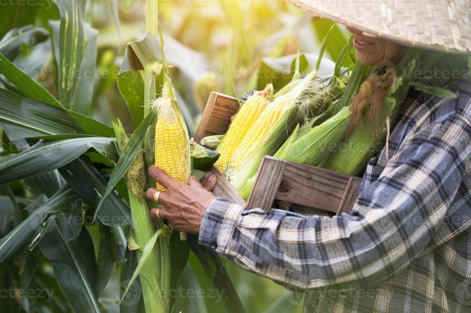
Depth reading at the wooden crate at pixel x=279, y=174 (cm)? About 76.6 centimetres.
